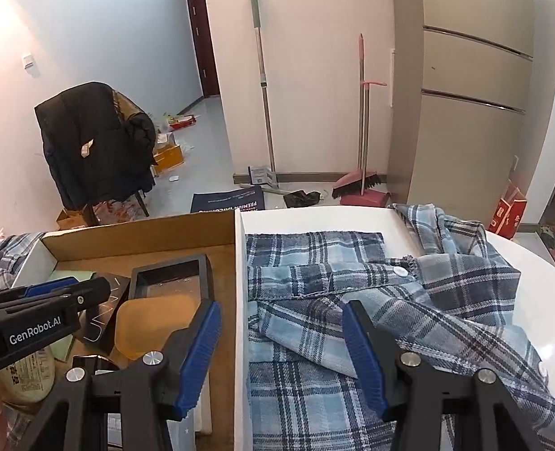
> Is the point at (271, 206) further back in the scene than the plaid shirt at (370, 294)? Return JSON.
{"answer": true}
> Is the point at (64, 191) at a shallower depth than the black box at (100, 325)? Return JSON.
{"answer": false}
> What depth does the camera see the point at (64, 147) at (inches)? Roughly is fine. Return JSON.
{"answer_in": 41}
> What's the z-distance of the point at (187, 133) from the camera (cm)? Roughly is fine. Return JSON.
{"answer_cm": 268}
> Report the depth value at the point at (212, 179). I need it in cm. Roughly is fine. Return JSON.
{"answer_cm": 185}
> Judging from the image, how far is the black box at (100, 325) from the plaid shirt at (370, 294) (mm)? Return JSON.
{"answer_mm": 205}
